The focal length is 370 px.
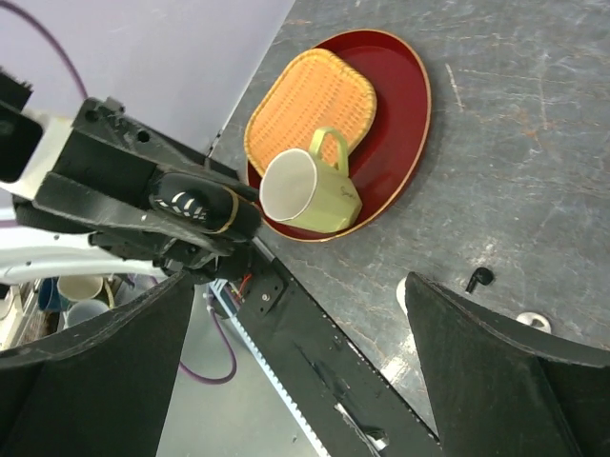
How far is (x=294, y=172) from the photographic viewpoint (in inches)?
16.49

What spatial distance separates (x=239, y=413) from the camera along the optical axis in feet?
1.76

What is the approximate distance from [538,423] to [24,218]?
33.2cm

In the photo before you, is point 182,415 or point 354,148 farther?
point 182,415

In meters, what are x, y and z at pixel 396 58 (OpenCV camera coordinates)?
(0.121, -0.223, 0.485)

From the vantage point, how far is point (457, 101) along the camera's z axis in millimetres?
424

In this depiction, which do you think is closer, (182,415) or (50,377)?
(50,377)

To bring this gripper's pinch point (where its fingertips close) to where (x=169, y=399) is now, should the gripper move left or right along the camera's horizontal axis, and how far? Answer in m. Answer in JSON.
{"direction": "left", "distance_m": 0.043}

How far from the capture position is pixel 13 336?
1141mm

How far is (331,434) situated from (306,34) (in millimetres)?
593

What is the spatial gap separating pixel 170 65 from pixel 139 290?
1.481 feet

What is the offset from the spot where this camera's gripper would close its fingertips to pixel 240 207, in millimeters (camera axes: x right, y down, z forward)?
(-26, -31, 19)

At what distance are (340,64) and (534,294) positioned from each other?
0.37m

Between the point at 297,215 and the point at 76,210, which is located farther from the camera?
the point at 297,215

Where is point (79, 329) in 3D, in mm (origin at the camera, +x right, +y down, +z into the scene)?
(-54, 24, 89)

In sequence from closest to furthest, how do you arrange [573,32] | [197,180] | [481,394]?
[481,394] < [197,180] < [573,32]

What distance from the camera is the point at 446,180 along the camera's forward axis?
414 mm

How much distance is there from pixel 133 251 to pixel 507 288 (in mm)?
364

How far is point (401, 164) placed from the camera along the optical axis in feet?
1.47

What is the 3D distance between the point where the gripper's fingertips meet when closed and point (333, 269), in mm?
342

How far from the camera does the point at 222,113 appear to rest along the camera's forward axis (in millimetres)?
774

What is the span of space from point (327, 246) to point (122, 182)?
0.31 m

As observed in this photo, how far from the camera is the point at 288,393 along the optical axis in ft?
1.60

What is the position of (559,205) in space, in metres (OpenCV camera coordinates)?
(0.237, -0.022, 0.341)

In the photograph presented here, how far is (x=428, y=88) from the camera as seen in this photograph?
1.373 feet

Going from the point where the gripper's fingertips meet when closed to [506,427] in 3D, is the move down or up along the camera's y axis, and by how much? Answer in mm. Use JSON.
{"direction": "down", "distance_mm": 20}

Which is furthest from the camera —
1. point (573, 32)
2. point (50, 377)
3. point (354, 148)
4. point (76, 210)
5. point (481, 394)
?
point (354, 148)
